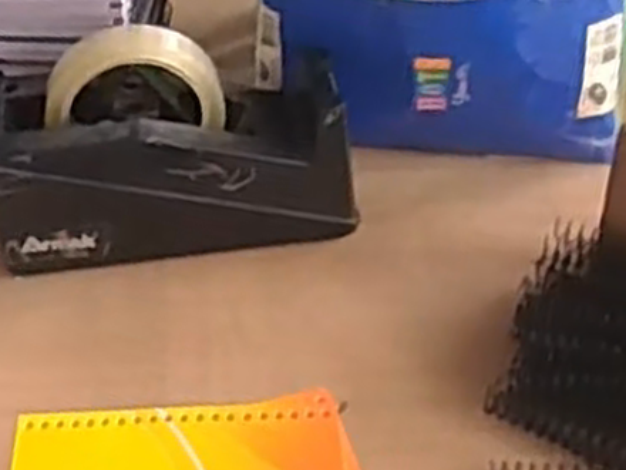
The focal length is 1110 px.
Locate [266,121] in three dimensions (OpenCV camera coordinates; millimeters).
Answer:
(-29, -69, 675)

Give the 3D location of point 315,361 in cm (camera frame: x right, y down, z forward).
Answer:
(0.0, 6.8, 61.5)

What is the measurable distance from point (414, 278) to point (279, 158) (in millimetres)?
108

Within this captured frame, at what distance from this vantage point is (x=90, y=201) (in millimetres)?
621

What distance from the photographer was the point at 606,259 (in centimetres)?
59.9

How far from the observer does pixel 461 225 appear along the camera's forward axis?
0.691 meters

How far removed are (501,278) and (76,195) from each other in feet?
0.811

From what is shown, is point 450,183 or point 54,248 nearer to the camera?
point 54,248

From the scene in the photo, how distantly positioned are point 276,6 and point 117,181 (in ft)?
0.480

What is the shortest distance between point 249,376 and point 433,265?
134 millimetres

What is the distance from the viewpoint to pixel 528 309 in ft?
1.977

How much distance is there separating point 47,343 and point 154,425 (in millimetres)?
174

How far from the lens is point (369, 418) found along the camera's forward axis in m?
0.581

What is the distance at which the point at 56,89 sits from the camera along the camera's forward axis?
609mm

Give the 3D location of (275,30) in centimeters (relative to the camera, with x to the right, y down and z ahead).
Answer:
(-2.4, -12.6, 67.7)

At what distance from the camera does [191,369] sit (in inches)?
23.82

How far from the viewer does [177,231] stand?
0.653 m

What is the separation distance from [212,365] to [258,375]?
2.6cm

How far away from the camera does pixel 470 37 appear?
2.106ft

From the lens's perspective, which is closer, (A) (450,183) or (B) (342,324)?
(B) (342,324)
